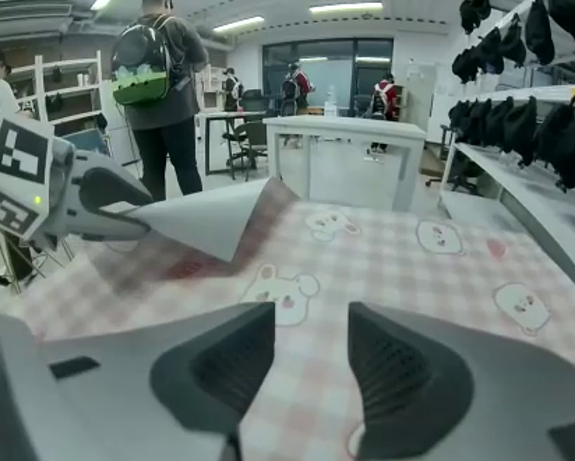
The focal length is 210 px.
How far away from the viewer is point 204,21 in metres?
2.930

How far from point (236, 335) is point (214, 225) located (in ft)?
0.654

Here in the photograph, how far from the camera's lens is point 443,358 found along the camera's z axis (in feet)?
0.195

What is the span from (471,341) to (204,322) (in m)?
0.102

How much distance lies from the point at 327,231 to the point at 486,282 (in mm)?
237

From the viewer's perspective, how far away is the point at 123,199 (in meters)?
0.239

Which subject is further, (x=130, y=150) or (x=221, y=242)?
(x=130, y=150)

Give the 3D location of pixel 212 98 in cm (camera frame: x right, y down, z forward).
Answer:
(-208.3, -343.6, 481.8)

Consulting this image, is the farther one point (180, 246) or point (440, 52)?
point (440, 52)

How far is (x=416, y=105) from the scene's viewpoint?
3302mm

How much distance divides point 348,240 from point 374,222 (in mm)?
68

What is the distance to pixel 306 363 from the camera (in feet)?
0.547

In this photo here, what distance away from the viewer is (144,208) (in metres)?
0.239

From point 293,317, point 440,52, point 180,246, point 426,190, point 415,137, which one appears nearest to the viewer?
point 293,317

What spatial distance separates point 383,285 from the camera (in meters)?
0.228

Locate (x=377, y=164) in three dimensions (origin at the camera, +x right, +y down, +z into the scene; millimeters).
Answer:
(1393, -1011, 2947)

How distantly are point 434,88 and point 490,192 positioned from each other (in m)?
2.892

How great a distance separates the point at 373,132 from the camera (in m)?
0.807

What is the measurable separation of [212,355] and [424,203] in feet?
7.308

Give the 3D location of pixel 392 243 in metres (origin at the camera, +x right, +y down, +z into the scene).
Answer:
(0.154, 0.023, 0.287)

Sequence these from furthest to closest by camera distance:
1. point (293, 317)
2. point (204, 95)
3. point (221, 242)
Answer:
point (204, 95) → point (221, 242) → point (293, 317)

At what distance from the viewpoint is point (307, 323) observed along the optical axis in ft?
0.654

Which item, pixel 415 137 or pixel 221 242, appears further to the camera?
pixel 415 137
